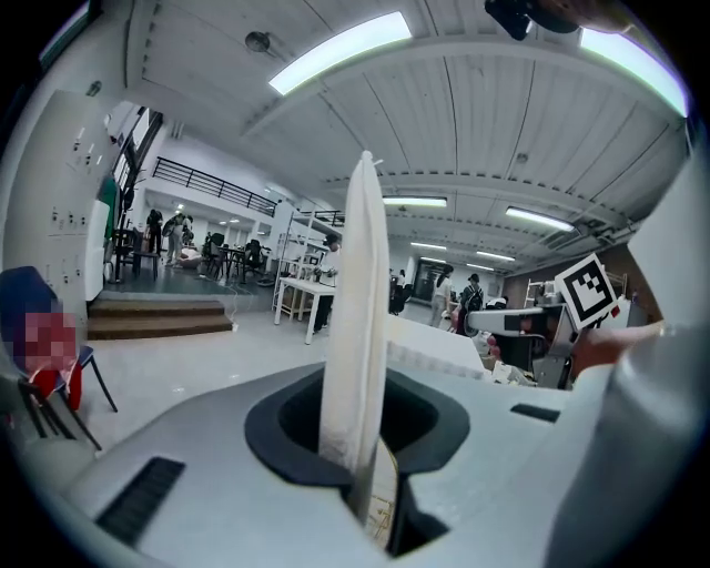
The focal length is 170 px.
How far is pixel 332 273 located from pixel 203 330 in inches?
75.52

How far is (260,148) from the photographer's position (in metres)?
2.06

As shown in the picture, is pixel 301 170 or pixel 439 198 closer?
pixel 439 198

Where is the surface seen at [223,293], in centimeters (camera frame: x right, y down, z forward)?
(-213.5, 20.3, 238.1)

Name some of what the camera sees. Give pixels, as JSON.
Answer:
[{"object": "cushion", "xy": [361, 332]}]

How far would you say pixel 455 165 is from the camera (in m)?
1.91

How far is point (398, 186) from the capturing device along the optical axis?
2.61 metres

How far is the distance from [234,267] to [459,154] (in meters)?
5.17

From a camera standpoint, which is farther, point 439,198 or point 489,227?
point 489,227

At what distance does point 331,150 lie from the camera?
7.264 ft

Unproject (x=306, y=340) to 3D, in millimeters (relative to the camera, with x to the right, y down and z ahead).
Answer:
(-608, 784, 2121)

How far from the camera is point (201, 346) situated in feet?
4.41

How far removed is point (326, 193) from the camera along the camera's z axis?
3.48 meters

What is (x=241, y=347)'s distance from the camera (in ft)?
5.22

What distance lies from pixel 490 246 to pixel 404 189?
3.76 metres

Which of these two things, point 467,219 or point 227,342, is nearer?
point 227,342

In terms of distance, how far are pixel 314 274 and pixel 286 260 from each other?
842mm

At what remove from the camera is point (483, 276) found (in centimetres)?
501.0
